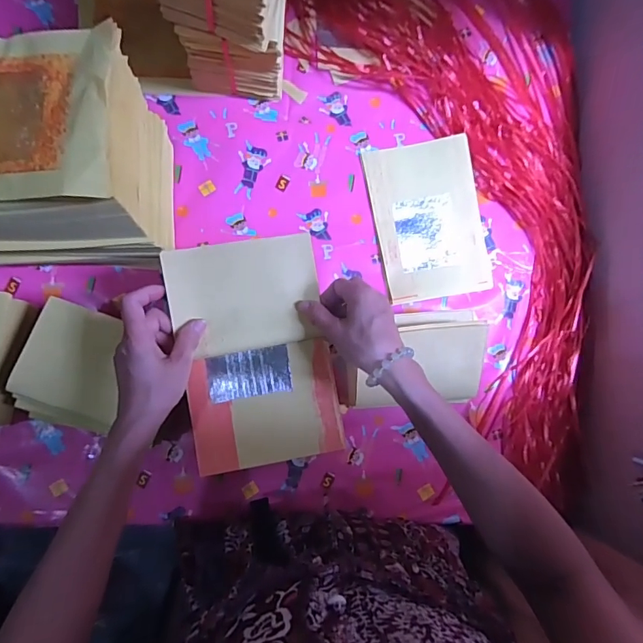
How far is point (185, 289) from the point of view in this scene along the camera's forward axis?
0.459 meters

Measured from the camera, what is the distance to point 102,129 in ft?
1.252

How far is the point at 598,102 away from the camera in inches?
25.94

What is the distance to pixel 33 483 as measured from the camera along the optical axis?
1.904 ft

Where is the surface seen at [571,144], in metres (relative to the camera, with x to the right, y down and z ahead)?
(0.382, -0.270, 0.678)

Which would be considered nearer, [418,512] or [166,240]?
[166,240]

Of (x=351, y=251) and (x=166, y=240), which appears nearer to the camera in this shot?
(x=166, y=240)

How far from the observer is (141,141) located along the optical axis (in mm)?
493

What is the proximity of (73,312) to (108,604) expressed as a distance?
106.3cm

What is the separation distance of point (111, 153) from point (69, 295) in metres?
0.274

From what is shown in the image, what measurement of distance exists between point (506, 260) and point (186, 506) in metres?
0.578

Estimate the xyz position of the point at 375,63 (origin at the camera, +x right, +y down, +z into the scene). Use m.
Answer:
(0.080, -0.382, 0.656)

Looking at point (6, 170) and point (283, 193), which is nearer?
point (6, 170)

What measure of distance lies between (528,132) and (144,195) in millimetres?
548

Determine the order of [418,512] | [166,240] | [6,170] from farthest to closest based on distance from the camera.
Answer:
[418,512] > [166,240] > [6,170]

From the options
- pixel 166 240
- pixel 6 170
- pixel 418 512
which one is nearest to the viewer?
pixel 6 170

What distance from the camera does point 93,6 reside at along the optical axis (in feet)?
2.013

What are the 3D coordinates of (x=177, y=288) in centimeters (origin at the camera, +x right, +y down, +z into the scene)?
(-14.8, -3.4, 45.5)

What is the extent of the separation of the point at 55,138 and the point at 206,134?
0.898ft

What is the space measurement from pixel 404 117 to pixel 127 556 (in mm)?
1283

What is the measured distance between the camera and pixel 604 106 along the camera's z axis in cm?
64.8

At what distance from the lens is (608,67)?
64.2 centimetres

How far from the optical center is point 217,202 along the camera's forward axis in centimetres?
63.2
